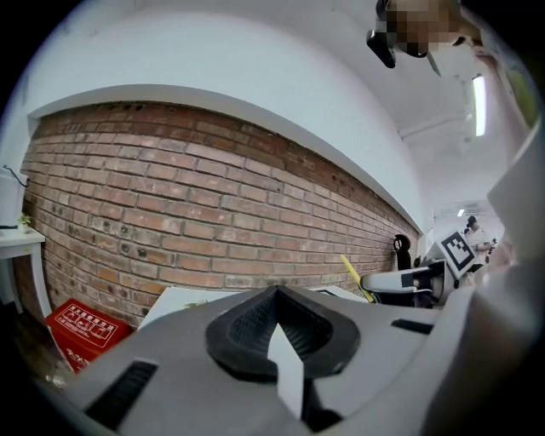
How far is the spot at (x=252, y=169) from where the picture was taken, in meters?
0.503
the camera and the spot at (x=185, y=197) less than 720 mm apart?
Yep
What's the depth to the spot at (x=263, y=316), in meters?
0.081
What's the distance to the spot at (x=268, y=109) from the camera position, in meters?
0.388
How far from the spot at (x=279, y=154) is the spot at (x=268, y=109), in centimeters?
20.6
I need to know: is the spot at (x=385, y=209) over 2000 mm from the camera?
Nope
